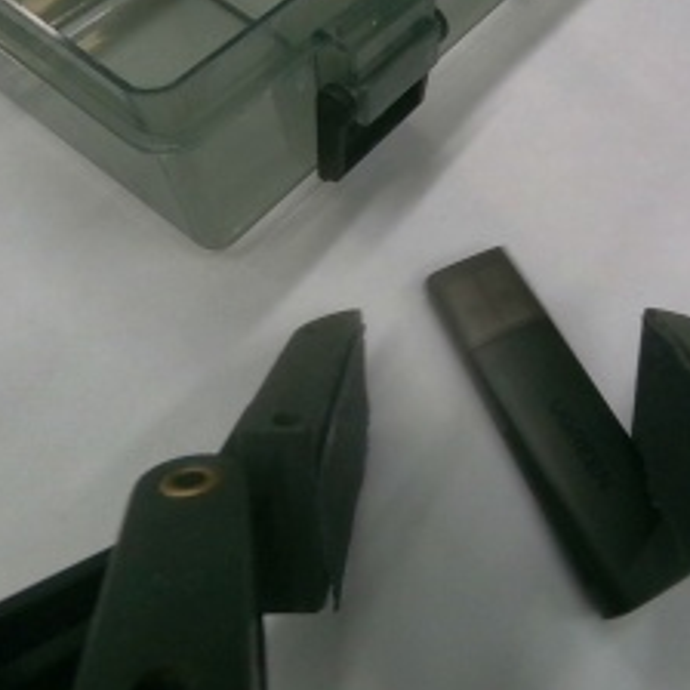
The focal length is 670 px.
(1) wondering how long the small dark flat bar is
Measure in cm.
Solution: 6.0 cm
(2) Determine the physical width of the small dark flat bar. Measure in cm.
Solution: 1.6 cm
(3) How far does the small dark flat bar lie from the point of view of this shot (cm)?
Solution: 10.4 cm
